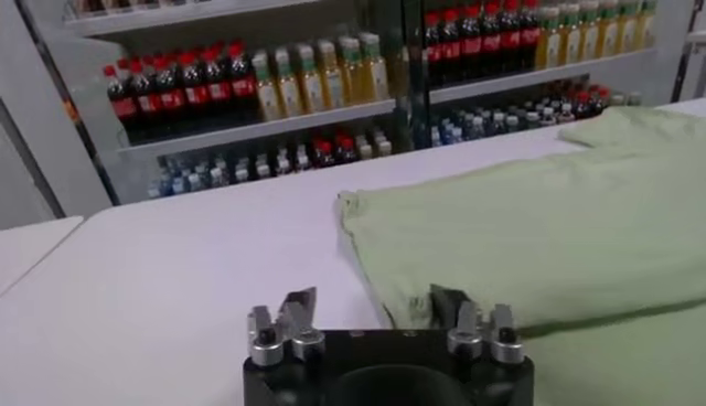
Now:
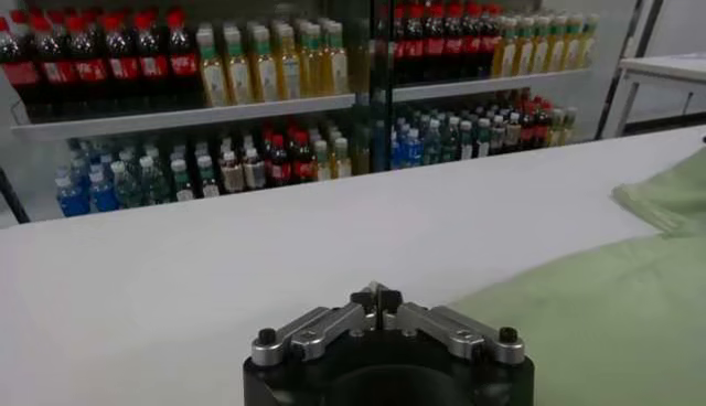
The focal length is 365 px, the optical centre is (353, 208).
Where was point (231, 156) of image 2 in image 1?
[285, 163]
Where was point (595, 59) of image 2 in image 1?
[658, 37]
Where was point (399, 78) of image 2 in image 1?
[438, 80]
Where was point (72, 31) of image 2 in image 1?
[158, 69]
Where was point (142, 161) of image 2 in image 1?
[213, 172]
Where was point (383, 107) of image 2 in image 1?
[422, 109]
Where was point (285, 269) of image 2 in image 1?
[290, 227]
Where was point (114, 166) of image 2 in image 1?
[191, 177]
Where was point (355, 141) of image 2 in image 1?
[399, 144]
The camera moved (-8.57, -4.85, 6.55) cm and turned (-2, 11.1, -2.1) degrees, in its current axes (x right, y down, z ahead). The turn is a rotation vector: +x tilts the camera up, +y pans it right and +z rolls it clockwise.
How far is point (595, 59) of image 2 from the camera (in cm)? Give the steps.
Same point in image 1: (658, 37)
Lens distortion: small
Without the rotation = (658, 37) rotated by (2, -11.1, 2.1) degrees = (562, 53)
Disparity in x = 562 - 595 = -33 px
Pixels from centre = 562 - 353 = 209 px
Depth = (focal length × move right - pixels from centre × move ahead) / disparity = (365 × (-8.57) - 209 × 6.55) / (-33) = (-3128.05 - 1368.95) / (-33) = -4497 / (-33) = 136.3 cm
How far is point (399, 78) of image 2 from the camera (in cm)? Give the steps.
Same point in image 1: (438, 80)
Lens distortion: small
Without the rotation = (438, 80) rotated by (2, -11.1, 2.1) degrees = (371, 71)
Disparity in x = 371 - 399 = -28 px
Pixels from centre = 371 - 353 = 18 px
Depth = (focal length × move right - pixels from centre × move ahead) / disparity = (365 × (-8.57) - 18 × 6.55) / (-28) = (-3128.05 - 117.9) / (-28) = -3245.95 / (-28) = 115.9 cm
